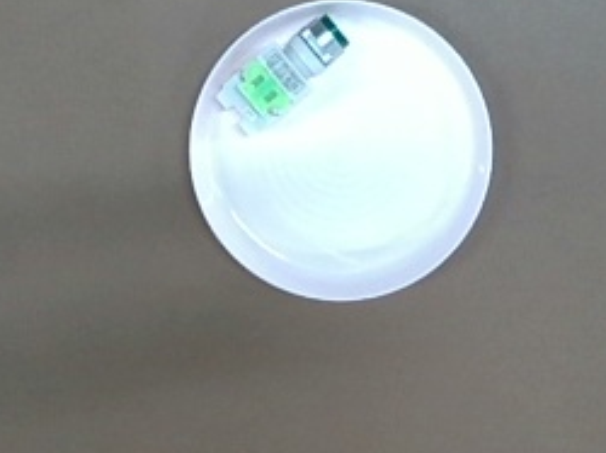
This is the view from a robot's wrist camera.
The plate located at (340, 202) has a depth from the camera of 59.1 centimetres.
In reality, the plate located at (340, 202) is 18.4 centimetres wide.
